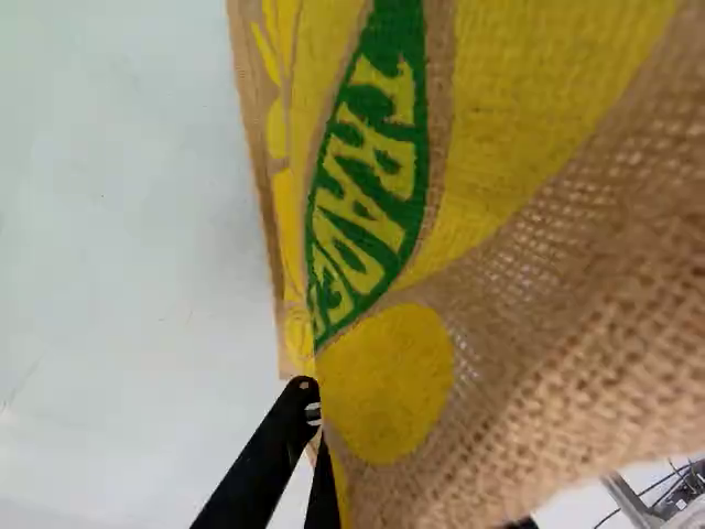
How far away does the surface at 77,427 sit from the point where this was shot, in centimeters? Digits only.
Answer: 47.5
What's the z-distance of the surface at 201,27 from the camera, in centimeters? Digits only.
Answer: 26.0
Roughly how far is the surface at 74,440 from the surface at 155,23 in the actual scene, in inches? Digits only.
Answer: 28.1
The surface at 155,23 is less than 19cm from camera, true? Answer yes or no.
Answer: No
